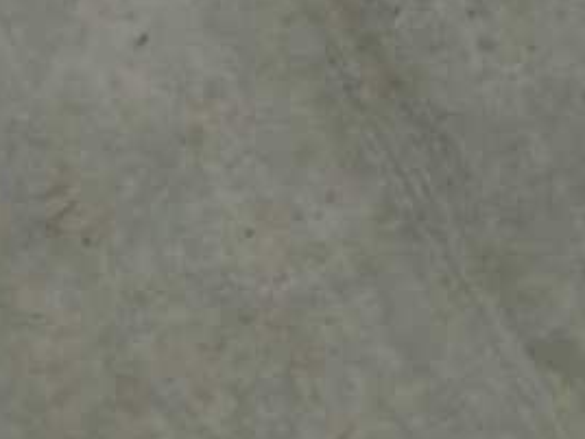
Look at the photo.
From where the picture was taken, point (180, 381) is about 0.664 m away.
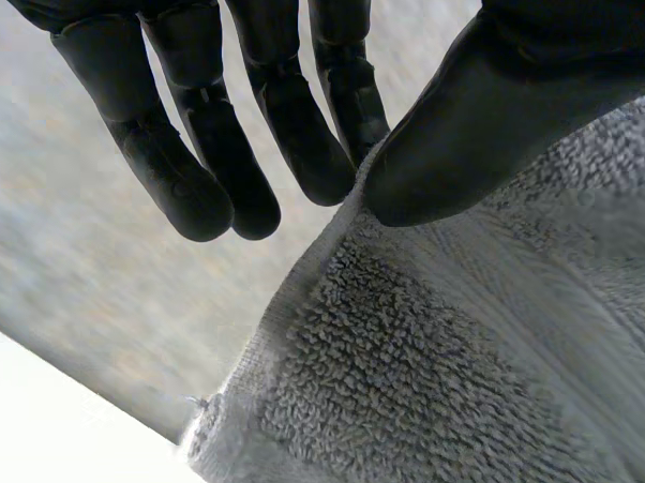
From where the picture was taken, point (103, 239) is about 0.599 m away.
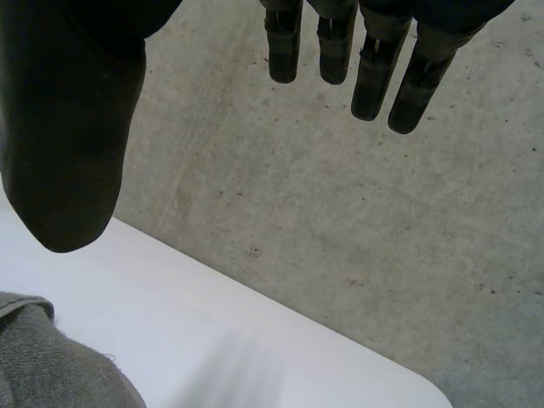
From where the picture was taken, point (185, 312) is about 0.525 m away.
